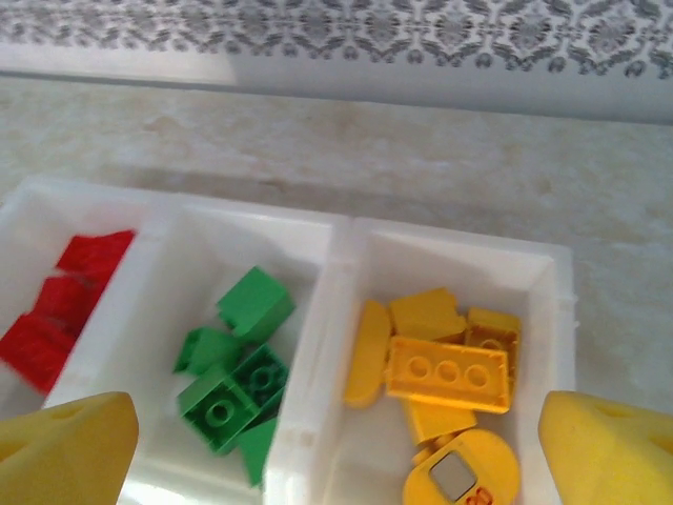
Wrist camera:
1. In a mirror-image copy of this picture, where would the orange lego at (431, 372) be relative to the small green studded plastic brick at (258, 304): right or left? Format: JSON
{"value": "left"}
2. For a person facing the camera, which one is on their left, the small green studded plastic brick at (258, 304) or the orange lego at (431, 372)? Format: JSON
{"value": "the orange lego"}
